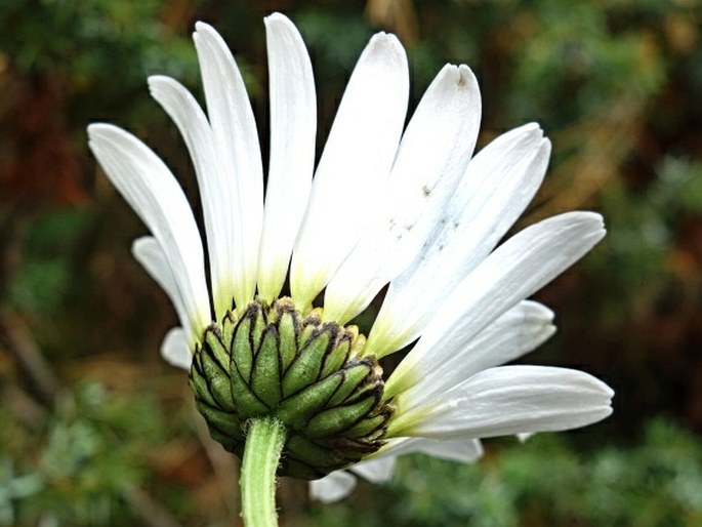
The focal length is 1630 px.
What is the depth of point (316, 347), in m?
0.117
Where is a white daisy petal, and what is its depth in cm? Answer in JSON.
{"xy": [287, 151], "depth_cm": 12.1}
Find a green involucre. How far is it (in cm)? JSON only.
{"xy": [292, 387], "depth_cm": 11.5}
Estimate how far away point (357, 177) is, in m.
0.118
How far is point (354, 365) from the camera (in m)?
0.118
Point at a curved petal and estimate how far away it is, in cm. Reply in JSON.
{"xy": [234, 153], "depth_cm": 12.1}
